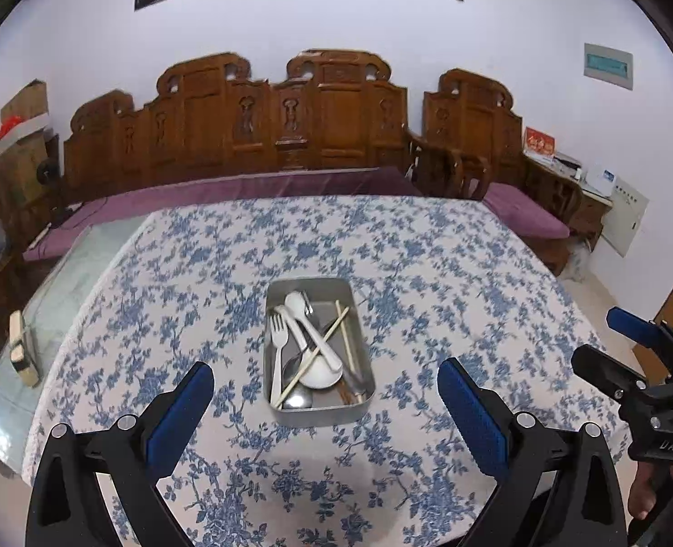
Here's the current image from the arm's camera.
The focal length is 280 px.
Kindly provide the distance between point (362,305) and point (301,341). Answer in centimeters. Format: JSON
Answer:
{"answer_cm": 13.1}
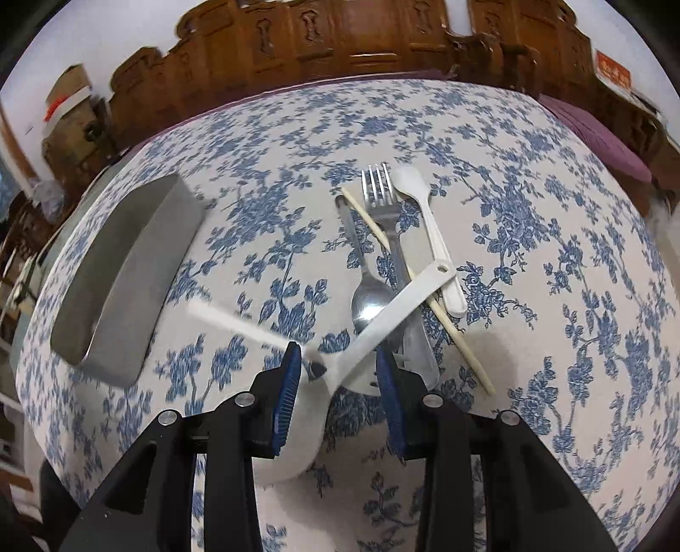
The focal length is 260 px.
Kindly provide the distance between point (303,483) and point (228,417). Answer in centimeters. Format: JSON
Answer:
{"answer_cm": 7.8}
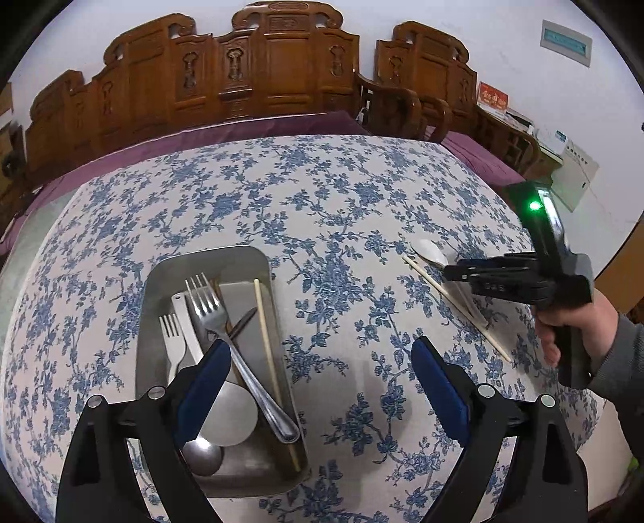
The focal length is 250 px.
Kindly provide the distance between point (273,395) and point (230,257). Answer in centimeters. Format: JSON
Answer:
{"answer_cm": 13.5}
